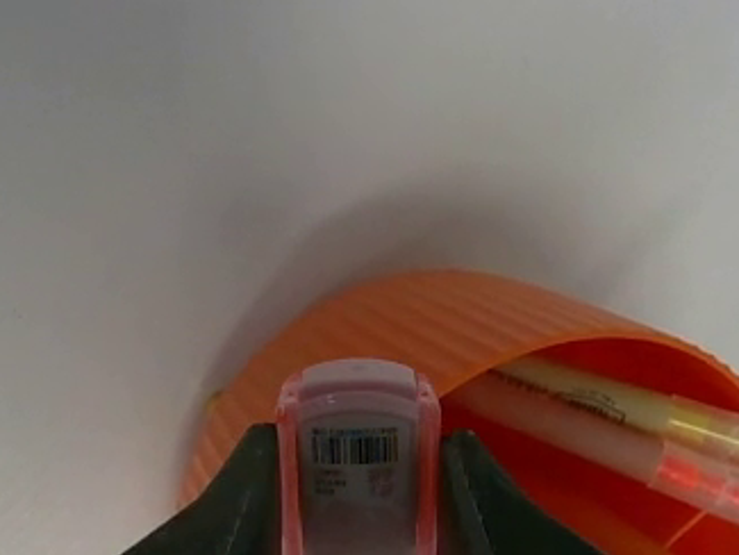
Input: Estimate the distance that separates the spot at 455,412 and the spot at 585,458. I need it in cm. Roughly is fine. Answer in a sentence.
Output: Taking depth into account, the spot at 455,412 and the spot at 585,458 are 3 centimetres apart.
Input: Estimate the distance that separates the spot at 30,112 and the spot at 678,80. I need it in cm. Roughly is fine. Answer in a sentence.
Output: Taking depth into account, the spot at 30,112 and the spot at 678,80 are 20 centimetres apart.
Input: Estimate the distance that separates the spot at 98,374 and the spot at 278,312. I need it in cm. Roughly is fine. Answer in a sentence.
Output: Taking depth into account, the spot at 98,374 and the spot at 278,312 are 5 centimetres apart.
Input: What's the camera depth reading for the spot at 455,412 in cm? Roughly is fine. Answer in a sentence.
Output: The spot at 455,412 lies at roughly 22 centimetres from the camera.
